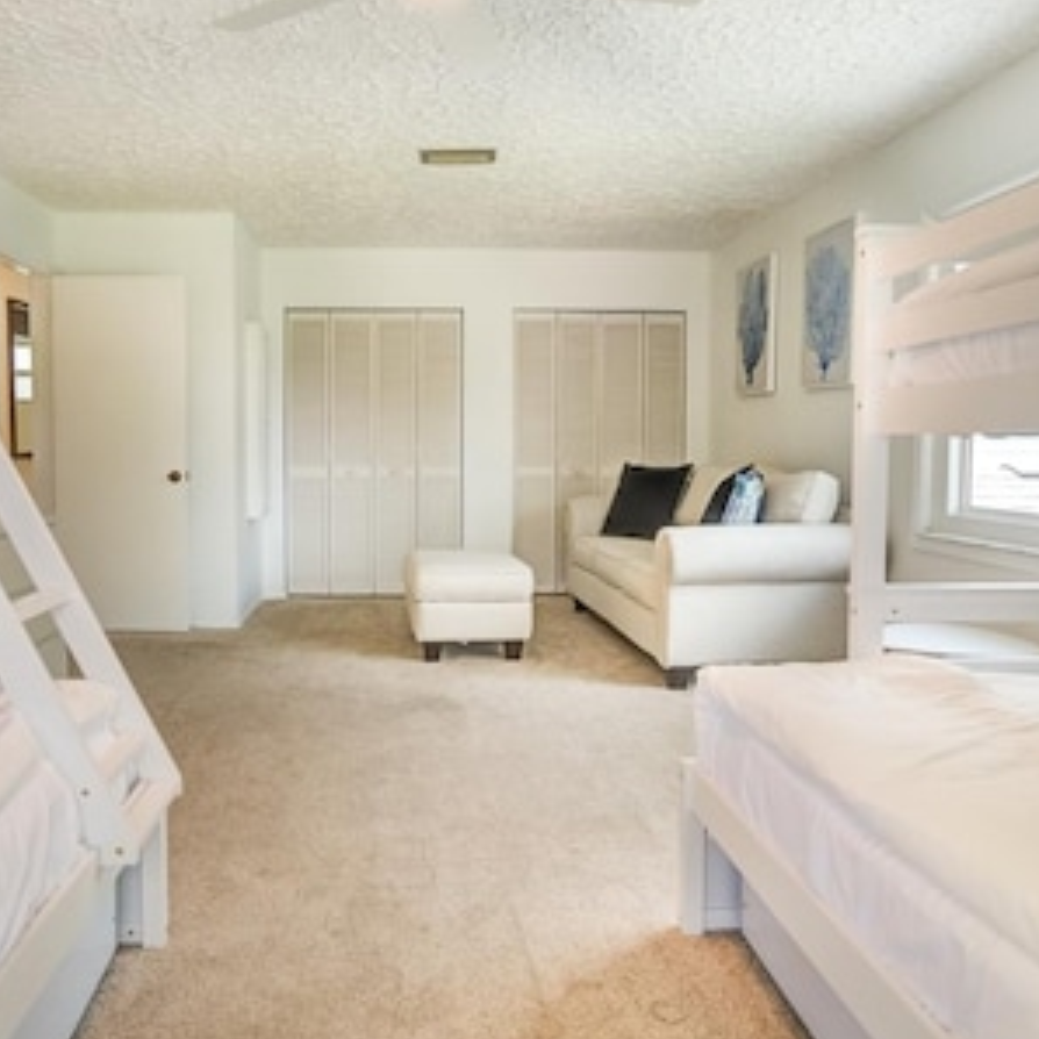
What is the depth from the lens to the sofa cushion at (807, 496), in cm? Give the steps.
Edges: (765, 496), (841, 496)
Real size parallel to the image plane ≈ 34.3 cm
Size in pixels = 841 - 765 = 76 px
Focal length ≈ 850 px
Depth = focal length · real size / size in pixels = 850 · 34.3 / 76 = 383.6 cm
